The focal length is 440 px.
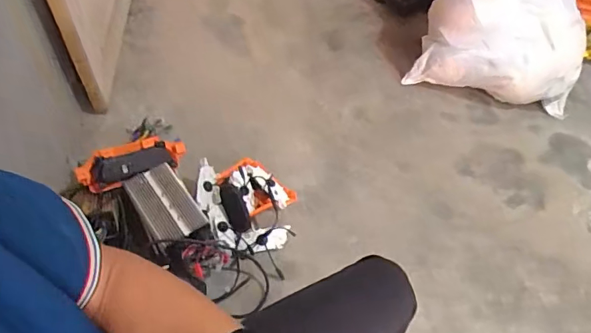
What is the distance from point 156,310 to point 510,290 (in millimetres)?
1029

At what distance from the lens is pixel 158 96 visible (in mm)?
1702

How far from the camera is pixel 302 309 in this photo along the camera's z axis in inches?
22.93

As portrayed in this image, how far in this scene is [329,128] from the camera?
1463 mm

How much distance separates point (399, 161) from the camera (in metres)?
1.338

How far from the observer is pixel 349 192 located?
1298mm

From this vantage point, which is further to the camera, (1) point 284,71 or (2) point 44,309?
(1) point 284,71

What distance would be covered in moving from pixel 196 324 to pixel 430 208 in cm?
102.2

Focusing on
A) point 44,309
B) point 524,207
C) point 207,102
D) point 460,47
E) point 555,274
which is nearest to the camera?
point 44,309

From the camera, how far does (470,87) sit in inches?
61.09

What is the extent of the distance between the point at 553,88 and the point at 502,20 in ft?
1.029

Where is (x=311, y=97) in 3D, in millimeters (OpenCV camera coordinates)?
(59, -251, 1615)

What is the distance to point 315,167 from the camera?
1418 mm

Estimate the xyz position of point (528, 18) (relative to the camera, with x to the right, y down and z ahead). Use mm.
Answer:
(673, -426, 1279)

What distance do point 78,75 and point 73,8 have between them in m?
0.188

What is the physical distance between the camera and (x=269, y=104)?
168.3 centimetres

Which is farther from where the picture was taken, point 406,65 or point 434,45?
point 406,65

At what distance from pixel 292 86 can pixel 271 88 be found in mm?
91

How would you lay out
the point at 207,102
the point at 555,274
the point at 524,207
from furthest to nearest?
the point at 207,102 → the point at 524,207 → the point at 555,274

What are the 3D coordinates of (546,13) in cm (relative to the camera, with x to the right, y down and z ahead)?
(71.5, -43.6, 126.4)

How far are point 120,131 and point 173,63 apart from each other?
428 mm

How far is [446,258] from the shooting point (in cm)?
117.1

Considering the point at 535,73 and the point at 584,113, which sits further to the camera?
the point at 584,113
